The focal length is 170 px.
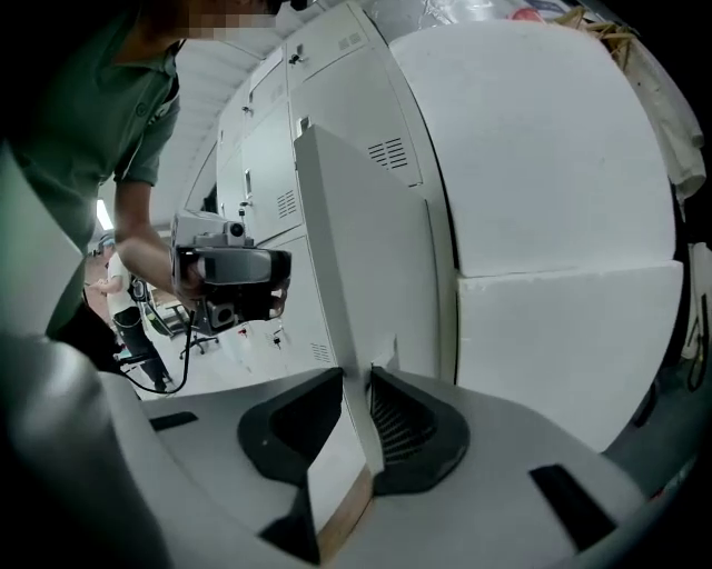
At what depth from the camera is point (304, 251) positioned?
1.327 ft

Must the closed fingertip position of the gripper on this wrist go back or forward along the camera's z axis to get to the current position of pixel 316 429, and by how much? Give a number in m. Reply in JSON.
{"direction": "back", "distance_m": 0.031}

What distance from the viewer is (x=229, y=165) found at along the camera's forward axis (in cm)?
50.0

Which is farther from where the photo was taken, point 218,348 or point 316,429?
point 218,348

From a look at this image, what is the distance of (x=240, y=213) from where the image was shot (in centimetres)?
44.7

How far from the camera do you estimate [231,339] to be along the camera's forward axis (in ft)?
4.439

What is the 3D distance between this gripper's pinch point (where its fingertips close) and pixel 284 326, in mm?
497

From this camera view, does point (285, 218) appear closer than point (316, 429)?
No

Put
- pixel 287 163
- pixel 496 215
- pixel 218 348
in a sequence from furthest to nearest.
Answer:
pixel 218 348 > pixel 287 163 > pixel 496 215

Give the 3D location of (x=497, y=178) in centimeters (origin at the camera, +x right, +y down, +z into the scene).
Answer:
(21.3, -16.1, 18.0)

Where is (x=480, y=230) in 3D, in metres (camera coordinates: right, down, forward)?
(0.187, -0.083, 0.211)

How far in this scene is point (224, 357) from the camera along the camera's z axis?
1.654 m

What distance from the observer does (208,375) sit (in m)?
1.350

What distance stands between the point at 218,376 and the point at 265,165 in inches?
76.45

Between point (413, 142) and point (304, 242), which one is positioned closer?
point (413, 142)

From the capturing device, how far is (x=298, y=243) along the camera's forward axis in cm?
40.4

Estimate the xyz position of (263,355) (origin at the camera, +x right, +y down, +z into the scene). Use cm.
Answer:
(-43.4, 32.8, 71.0)

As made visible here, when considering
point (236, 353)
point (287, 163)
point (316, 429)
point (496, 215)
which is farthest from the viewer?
point (236, 353)

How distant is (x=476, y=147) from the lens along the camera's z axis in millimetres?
181

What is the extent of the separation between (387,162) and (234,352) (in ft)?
6.400

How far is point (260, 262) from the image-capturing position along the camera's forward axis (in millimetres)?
112

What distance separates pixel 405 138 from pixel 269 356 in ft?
2.811

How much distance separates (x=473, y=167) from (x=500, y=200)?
2.59 inches

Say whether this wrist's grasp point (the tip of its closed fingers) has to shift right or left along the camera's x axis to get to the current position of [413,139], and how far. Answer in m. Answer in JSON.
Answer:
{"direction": "right", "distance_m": 0.105}

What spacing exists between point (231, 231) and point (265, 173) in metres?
0.370

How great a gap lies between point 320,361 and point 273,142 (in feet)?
2.176

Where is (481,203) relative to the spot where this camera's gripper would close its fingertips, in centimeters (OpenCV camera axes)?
(19.7, -17.7, 9.7)
